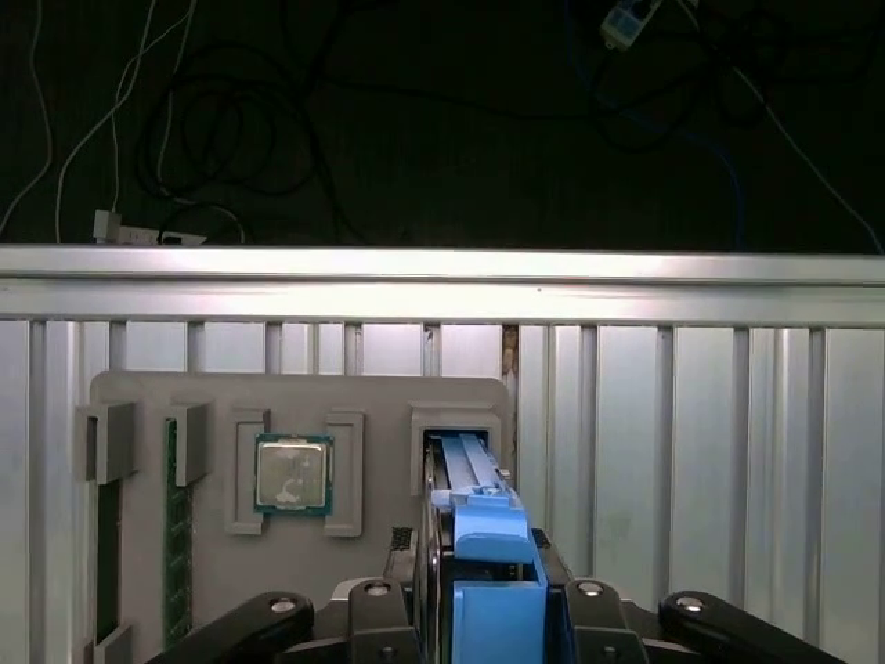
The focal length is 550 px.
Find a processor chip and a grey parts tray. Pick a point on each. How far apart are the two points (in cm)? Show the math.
Processor chip: at (293, 464), depth ≈ 25.6 cm
Grey parts tray: at (246, 552), depth ≈ 26.7 cm
Difference in the image plane ≈ 5.3 cm
Depth difference = 26.7 − 25.6 = 1.1 cm
Total distance = √(difference in the image plane² + depth difference²) = √(5.3² + 1.1²) = 5.4 cm
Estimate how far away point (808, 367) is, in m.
0.28
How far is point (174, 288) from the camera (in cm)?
27.5
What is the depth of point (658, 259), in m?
0.28
